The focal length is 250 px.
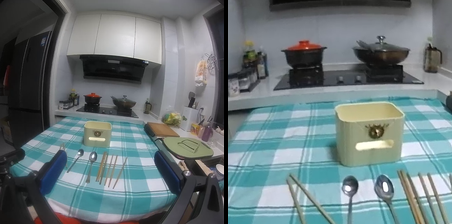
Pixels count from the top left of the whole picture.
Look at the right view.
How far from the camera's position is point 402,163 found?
619mm

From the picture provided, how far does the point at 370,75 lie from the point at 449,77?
0.50 m

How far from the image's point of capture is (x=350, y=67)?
1642mm

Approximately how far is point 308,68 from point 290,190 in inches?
36.37

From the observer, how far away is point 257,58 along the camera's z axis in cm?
147.6

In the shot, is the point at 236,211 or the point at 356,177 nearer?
the point at 236,211

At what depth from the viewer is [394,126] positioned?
0.59m

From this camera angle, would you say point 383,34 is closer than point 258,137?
No

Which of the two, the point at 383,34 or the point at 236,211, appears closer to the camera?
the point at 236,211

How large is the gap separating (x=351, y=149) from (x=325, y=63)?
1147 millimetres

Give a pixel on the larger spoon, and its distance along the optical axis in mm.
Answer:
[391,211], 446 mm

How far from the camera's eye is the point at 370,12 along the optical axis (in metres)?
1.56

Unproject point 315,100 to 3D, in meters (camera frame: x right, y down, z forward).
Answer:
(-0.109, -0.051, 1.118)

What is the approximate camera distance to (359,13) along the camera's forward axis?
1556 millimetres

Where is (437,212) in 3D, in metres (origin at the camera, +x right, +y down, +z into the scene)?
(0.197, 0.193, 0.435)

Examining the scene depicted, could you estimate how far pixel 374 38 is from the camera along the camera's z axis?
1.62 metres

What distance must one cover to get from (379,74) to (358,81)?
15.9 cm

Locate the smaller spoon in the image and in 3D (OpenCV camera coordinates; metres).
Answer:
[349,206], at (0.020, 0.188, 0.465)

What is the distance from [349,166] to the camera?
0.61m
